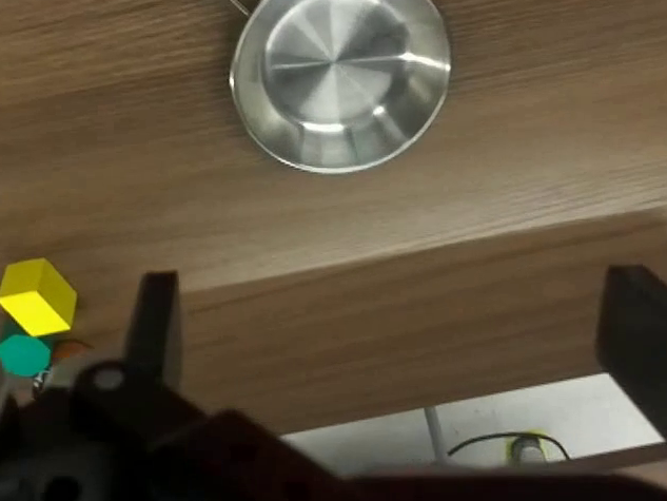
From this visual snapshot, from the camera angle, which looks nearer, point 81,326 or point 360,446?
point 81,326

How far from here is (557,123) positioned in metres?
0.533

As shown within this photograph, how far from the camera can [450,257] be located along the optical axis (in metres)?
0.579

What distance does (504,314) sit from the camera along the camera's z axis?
0.612 meters

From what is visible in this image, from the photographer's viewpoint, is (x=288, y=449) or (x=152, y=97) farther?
(x=152, y=97)

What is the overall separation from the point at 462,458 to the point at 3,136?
1448 millimetres

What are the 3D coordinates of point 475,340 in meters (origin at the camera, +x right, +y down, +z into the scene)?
(0.109, 0.069, 0.621)

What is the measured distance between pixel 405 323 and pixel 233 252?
0.147 meters

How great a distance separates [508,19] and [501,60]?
2.6 centimetres

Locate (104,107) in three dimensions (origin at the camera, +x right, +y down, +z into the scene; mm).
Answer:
(-146, -92, 479)

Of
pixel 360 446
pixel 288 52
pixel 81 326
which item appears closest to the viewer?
pixel 288 52

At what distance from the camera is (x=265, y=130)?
0.501 meters

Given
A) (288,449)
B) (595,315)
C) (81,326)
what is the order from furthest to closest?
(595,315), (81,326), (288,449)

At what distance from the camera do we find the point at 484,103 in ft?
1.698

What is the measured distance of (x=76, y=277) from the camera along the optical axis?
0.543 metres

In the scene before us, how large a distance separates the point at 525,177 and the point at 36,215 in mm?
339

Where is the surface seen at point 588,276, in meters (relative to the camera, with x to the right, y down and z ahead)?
(0.189, 0.019, 0.605)

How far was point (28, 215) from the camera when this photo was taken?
512 millimetres

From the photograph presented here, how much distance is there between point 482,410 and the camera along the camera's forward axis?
1.675 meters

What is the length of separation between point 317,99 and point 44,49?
17.3 centimetres

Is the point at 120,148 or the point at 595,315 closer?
the point at 120,148

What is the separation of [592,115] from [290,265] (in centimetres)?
23.0

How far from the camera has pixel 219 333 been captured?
0.585m
